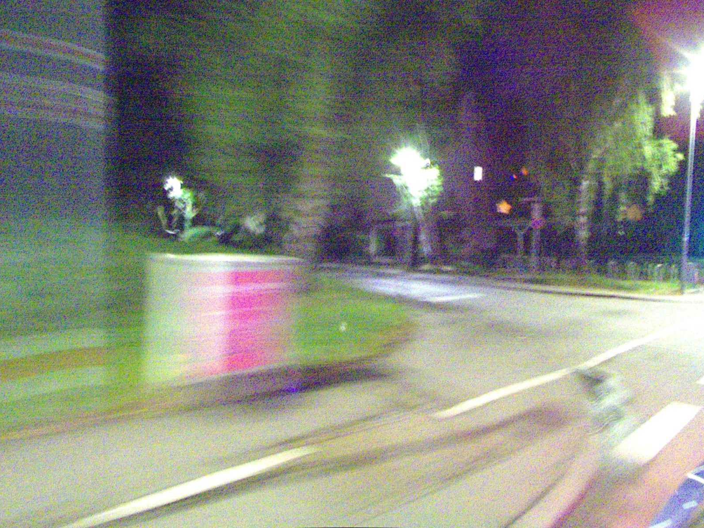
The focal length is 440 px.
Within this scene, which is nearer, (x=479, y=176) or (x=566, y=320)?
(x=566, y=320)

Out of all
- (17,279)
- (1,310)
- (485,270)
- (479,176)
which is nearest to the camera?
(1,310)

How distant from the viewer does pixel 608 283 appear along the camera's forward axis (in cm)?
1867

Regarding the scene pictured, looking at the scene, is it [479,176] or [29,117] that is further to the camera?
[479,176]

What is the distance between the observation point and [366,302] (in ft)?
25.9

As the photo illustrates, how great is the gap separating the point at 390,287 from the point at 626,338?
831 cm

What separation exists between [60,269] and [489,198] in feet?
117

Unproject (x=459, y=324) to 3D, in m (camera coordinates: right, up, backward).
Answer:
(1.99, -1.08, -8.10)

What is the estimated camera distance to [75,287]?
5.66 meters

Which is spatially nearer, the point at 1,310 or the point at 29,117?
the point at 29,117

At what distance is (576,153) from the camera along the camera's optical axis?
70.6 feet

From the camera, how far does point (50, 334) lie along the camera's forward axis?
4584 millimetres

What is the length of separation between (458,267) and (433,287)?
8537mm

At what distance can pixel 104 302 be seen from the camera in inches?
228

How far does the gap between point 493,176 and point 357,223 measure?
12473 mm

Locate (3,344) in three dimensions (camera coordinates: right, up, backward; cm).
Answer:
(-339, -75, -425)

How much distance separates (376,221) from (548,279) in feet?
56.9

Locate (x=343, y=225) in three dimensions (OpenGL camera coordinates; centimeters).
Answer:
(-73, 332, -3880)

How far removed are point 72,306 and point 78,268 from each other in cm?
74

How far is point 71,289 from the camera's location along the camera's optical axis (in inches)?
221

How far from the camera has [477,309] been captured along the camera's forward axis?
1076 centimetres

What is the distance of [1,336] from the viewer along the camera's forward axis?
4.42 metres

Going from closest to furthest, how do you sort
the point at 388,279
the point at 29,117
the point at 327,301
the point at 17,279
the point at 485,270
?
the point at 29,117 < the point at 17,279 < the point at 327,301 < the point at 388,279 < the point at 485,270
